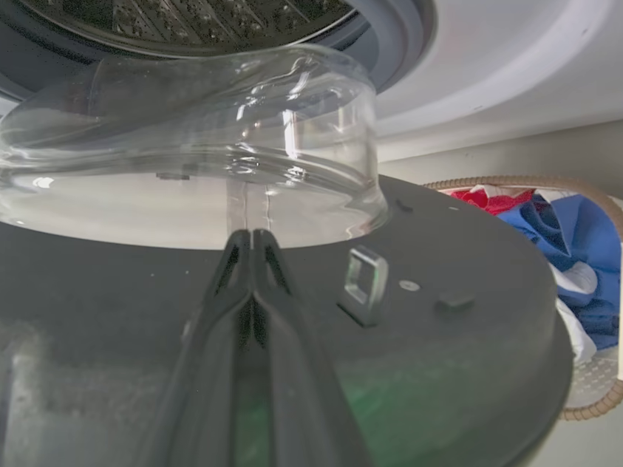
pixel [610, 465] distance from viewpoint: 51 cm.
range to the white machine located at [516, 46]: 25 cm.
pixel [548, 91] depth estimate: 32 cm.
